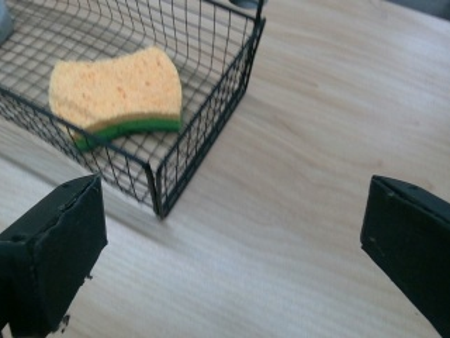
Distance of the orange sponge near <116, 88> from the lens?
23.7 centimeters
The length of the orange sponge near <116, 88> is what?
9.9 centimeters
